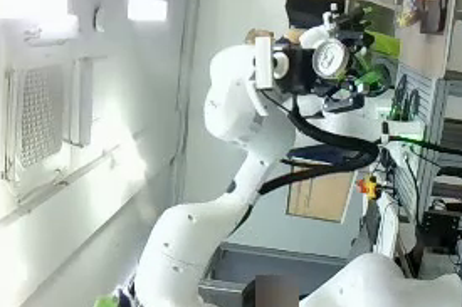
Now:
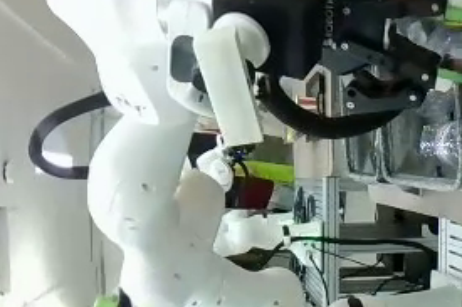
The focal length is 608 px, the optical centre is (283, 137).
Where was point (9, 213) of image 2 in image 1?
[96, 63]
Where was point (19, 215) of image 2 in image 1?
[106, 64]
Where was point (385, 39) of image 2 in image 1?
moved
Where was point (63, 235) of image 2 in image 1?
[149, 83]
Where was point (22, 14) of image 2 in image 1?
out of view
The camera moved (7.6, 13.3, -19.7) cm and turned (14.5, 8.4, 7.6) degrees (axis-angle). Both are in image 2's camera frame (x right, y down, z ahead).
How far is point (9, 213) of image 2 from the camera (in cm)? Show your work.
Match in image 1: (96, 63)
Lens distortion: too large to triangulate
Estimated depth ~ 352.1 cm
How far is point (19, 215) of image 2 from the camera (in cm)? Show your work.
Match in image 1: (106, 64)
Lens distortion: too large to triangulate
Estimated depth ~ 370.1 cm
